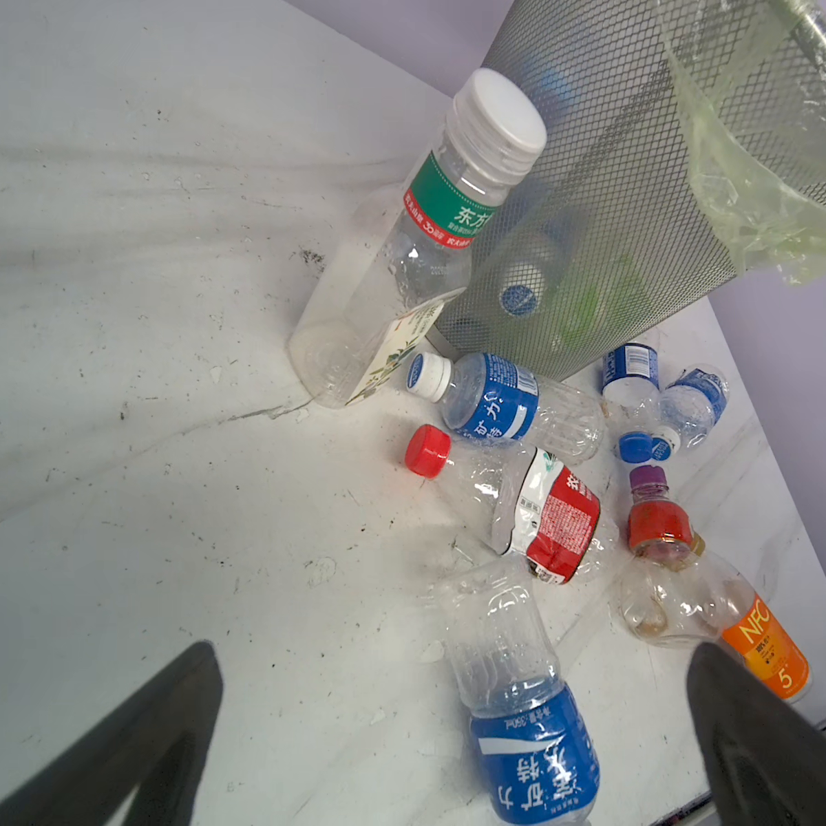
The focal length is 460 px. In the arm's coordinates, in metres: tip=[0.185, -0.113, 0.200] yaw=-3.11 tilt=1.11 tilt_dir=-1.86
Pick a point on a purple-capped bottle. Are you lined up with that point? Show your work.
Purple-capped bottle: pixel (658, 515)
Where the gripper would land, going straight down: (246, 699)
Gap right in the image ≈ 0.299 m
Gap up in the image ≈ 0.128 m
Image right, in the arm's axes = (cos(yaw), sin(yaw)) = (cos(-3.11), sin(-3.11)) = (-1.000, -0.032)
Image up, in the arm's axes = (-sin(yaw), cos(yaw)) = (0.032, -1.000)
Move = gap right × image right + gap up × image up = 0.299 × (-1.000, -0.032) + 0.128 × (0.032, -1.000) = (-0.295, -0.138) m
New position = tip + move = (0.185, -0.113) + (-0.295, -0.138) = (-0.110, -0.251) m
Distance to move = √((-0.295)² + (-0.138)²) = 0.326 m
Lined up (within 0.02 m)? 0.326 ≥ 0.02, so no
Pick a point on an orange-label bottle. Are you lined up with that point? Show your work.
Orange-label bottle: pixel (760, 637)
Where the gripper would land, going straight down: (246, 699)
Gap right in the image ≈ 0.403 m
Gap up in the image ≈ 0.043 m
Image right, in the arm's axes = (cos(yaw), sin(yaw)) = (cos(-3.11), sin(-3.11)) = (-1.000, -0.032)
Image up, in the arm's axes = (-sin(yaw), cos(yaw)) = (0.032, -1.000)
Move = gap right × image right + gap up × image up = 0.403 × (-1.000, -0.032) + 0.043 × (0.032, -1.000) = (-0.402, -0.056) m
New position = tip + move = (0.185, -0.113) + (-0.402, -0.056) = (-0.217, -0.169) m
Distance to move = √((-0.402)² + (-0.056)²) = 0.406 m
Lined up (within 0.02 m)? 0.406 ≥ 0.02, so no
